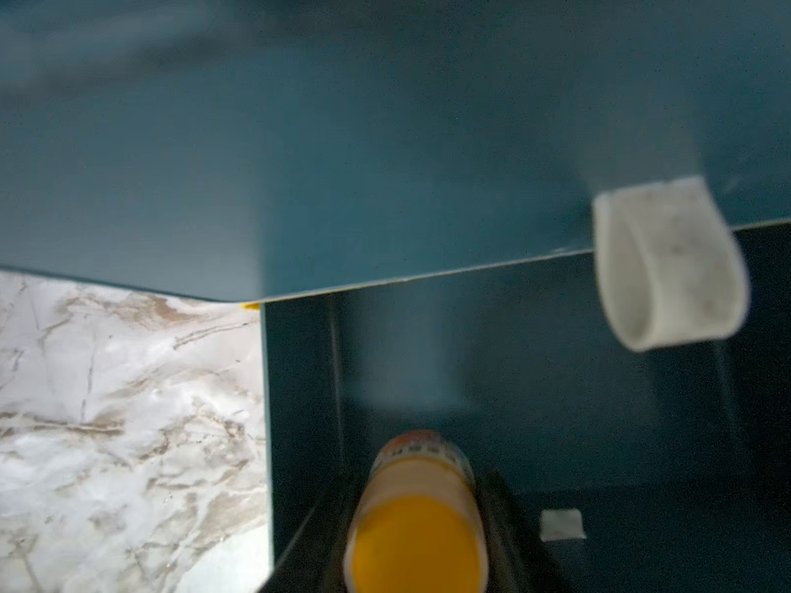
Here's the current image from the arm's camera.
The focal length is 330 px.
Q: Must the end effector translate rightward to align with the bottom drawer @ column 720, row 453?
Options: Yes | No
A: Yes
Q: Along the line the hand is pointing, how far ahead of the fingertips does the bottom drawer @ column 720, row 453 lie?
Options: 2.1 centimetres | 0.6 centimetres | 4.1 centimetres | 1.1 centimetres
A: 4.1 centimetres
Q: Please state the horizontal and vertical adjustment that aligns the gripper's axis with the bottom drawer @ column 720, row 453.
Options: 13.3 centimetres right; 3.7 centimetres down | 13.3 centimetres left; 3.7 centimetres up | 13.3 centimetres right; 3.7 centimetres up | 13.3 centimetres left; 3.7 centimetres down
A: 13.3 centimetres right; 3.7 centimetres down
